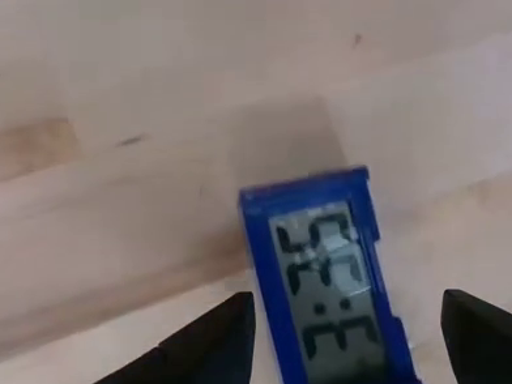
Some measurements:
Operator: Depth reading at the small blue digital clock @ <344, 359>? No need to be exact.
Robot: about 107 mm
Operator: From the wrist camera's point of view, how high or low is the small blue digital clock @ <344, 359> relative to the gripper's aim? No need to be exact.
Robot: down: 12 mm
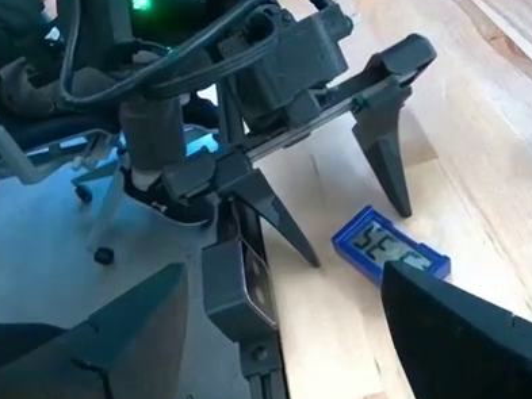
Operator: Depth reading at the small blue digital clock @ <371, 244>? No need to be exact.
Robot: about 267 mm
